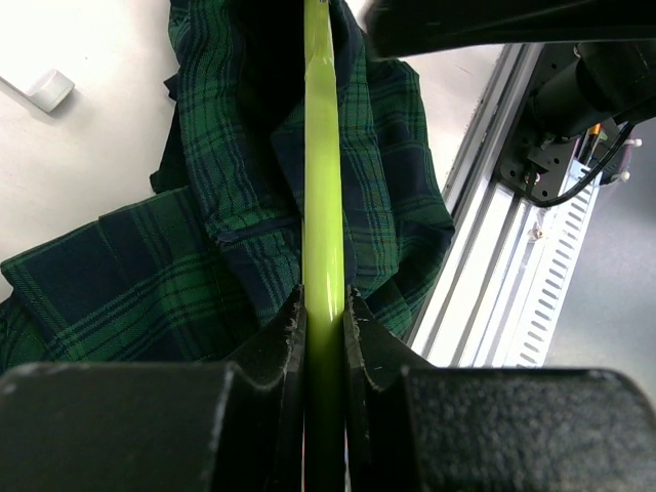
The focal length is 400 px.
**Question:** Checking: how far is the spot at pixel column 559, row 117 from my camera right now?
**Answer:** approximately 383 mm

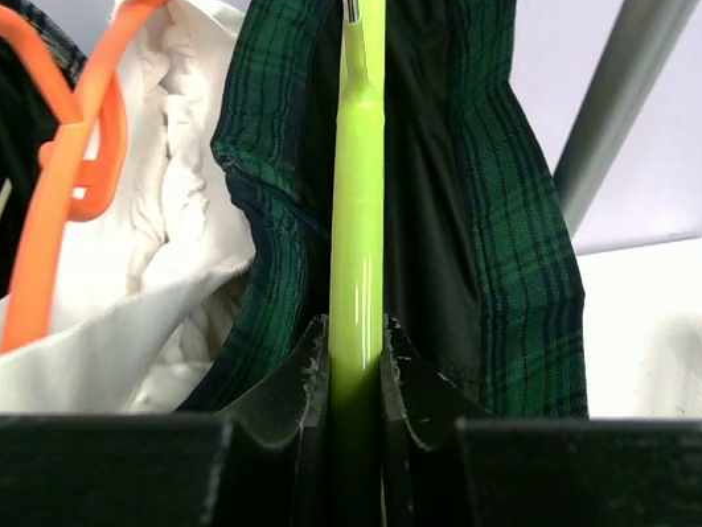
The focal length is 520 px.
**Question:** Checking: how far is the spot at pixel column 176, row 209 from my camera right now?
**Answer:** approximately 219 mm

